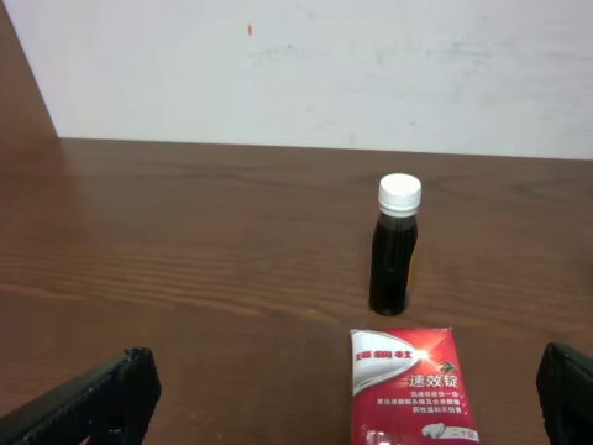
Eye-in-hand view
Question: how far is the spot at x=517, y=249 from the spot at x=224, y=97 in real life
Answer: 457 mm.

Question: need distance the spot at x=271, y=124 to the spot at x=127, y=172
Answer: 215 mm.

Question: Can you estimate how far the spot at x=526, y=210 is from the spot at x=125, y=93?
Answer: 599 mm.

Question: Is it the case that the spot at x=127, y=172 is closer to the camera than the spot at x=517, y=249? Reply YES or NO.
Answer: NO.

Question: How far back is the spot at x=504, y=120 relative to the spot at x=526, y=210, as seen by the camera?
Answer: 100 mm.

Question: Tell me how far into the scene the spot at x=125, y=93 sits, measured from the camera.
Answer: 648 mm.

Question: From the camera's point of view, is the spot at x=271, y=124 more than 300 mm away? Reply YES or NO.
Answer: YES.

